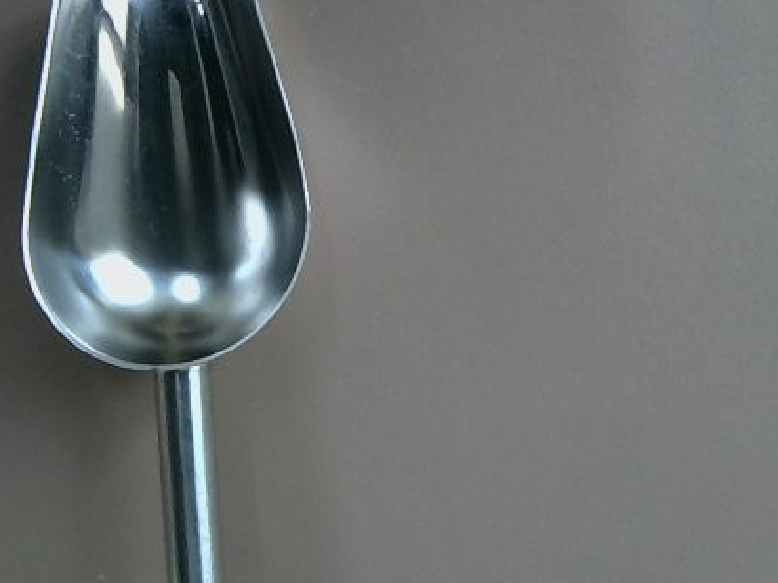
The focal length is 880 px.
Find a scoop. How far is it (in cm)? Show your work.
Location: (166, 193)
Edge pixels: (32, 290), (271, 315)
Size in the image = sqrt((271 - 32)^2 + (315 - 290)^2) = 240 px
Real size ≈ 7.9 cm
Depth = focal length * real size / size in the image = 880 * 7.9 / 240 = 29.0 cm
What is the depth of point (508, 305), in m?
0.32
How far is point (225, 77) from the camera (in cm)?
30.9
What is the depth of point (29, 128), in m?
0.33
